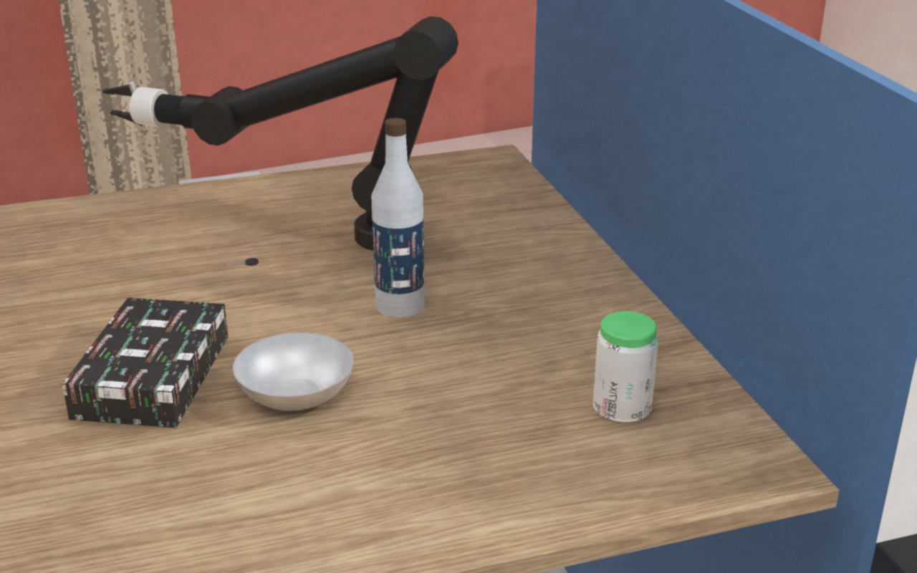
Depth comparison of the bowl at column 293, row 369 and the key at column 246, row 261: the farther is the key.
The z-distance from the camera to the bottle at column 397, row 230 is 1.75 m.
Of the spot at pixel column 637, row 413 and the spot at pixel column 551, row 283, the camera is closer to the spot at pixel column 637, row 413.
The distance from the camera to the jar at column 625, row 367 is 1.53 m.
